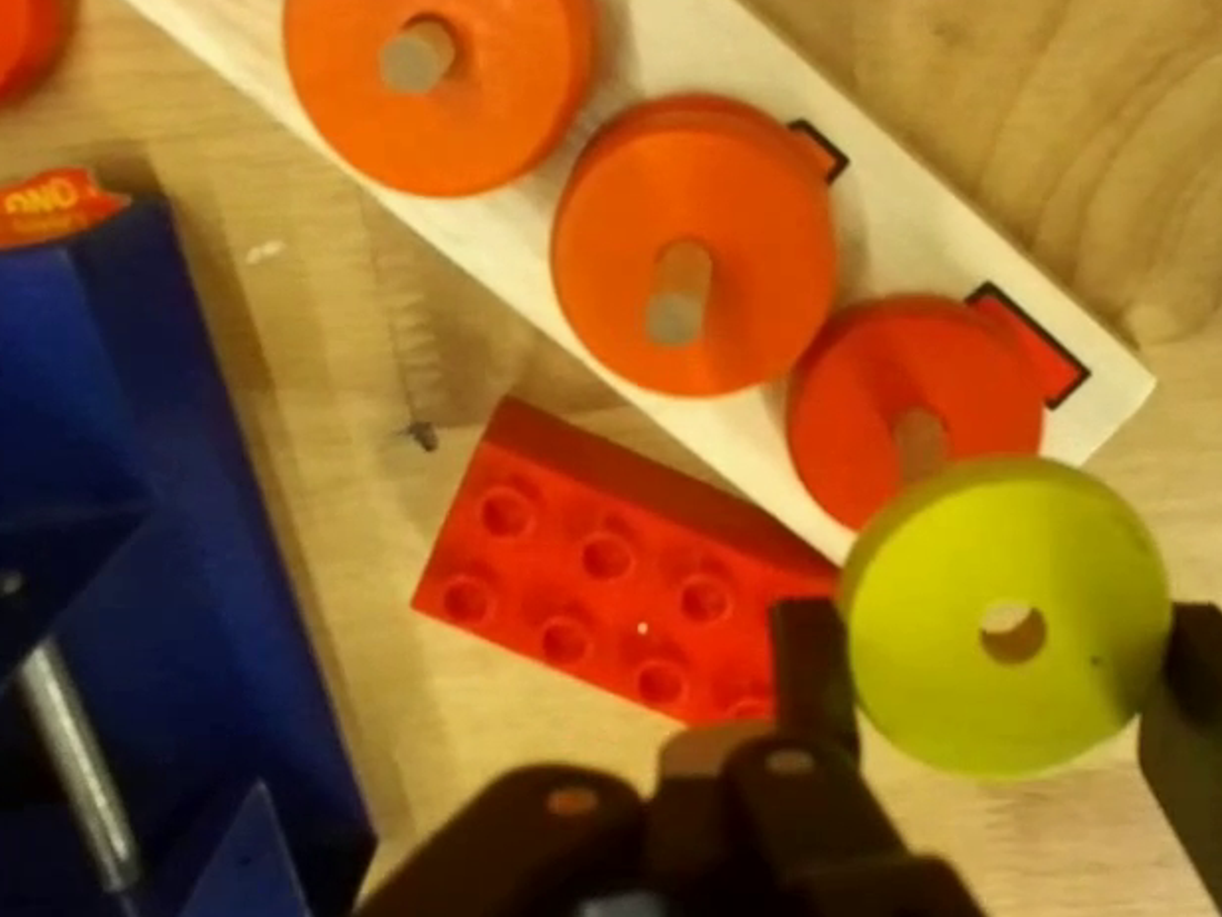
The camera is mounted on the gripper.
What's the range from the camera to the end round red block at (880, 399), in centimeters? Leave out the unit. 20.5
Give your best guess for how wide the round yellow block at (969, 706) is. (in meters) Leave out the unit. 0.035
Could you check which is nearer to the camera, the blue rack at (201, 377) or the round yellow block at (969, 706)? round yellow block
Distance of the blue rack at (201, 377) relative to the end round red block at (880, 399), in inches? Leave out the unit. 4.1
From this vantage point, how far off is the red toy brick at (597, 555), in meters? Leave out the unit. 0.222
